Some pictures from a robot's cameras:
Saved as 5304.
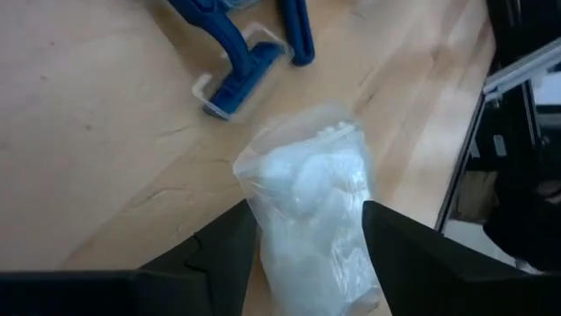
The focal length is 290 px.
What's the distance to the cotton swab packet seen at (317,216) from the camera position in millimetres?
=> 113 millimeters
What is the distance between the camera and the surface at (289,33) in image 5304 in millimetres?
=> 131 millimeters
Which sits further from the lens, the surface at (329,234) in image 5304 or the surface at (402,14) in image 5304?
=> The surface at (402,14) in image 5304
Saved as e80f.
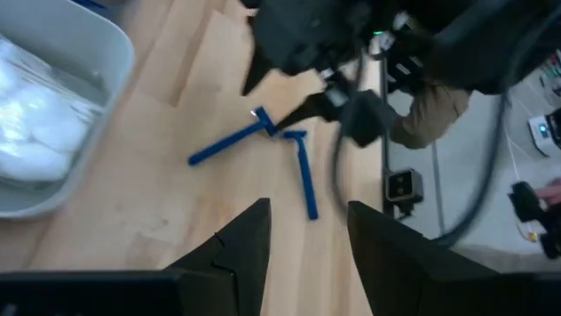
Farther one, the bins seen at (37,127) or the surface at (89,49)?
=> The surface at (89,49)
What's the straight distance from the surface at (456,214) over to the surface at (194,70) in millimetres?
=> 2458 millimeters
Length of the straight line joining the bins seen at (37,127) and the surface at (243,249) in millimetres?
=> 198 millimeters
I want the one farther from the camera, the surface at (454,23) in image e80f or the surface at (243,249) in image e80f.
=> The surface at (454,23) in image e80f
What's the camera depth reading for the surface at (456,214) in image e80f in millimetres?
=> 2211 millimeters
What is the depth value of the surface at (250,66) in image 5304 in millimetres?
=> 107 millimeters
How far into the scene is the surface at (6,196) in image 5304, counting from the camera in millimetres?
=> 69 millimeters
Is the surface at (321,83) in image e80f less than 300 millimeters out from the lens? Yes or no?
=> No
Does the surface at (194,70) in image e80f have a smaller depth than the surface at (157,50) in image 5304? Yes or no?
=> No
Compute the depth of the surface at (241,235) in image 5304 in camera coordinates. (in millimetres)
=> 84 millimeters
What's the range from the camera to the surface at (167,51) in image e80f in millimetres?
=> 309 millimeters
